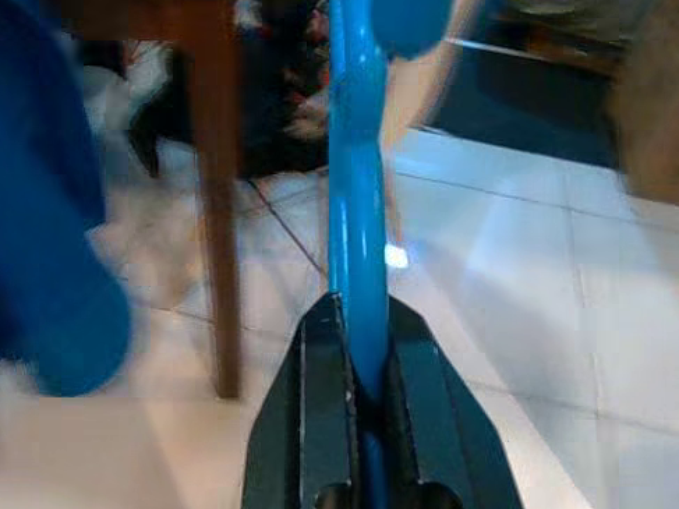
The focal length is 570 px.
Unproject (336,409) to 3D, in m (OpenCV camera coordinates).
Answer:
(-0.001, 0.020, 0.075)

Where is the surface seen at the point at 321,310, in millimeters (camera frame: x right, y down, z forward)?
(-3, 9, 92)

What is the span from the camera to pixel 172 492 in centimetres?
84.6

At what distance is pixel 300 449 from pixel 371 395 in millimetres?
18

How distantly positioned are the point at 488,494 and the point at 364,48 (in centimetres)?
7.2

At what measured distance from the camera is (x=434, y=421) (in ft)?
0.246

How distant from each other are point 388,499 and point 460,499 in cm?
1.2

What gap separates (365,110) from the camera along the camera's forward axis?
9.9 cm

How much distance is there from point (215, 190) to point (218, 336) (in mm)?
235

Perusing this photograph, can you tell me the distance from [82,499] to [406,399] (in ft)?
2.992

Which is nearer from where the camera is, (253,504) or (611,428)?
(253,504)

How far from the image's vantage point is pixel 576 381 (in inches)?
41.15

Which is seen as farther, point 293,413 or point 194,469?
point 194,469

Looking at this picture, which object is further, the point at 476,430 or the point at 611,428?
the point at 611,428

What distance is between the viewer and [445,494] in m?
0.068

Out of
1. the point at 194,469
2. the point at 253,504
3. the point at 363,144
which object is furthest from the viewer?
the point at 194,469

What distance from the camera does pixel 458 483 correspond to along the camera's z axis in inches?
2.70

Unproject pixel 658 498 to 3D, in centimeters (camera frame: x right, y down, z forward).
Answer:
(48.6, 37.2, 91.6)

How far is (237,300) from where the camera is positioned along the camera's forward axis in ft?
2.559

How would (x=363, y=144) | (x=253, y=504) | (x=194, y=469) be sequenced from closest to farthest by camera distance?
(x=253, y=504) < (x=363, y=144) < (x=194, y=469)

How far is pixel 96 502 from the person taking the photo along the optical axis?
0.828 metres

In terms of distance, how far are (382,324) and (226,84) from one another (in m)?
0.503

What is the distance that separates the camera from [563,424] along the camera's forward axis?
0.986m
